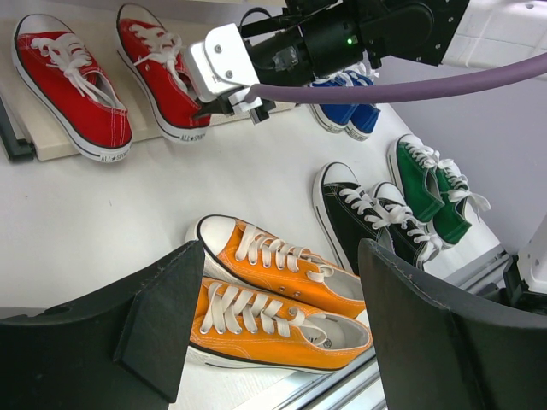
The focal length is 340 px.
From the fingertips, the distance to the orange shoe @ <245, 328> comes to 22.2 cm.
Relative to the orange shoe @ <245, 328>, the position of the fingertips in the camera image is higher.
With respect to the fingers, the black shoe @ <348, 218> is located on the right.
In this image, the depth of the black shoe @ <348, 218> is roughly 51.4 cm.
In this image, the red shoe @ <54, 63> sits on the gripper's left.
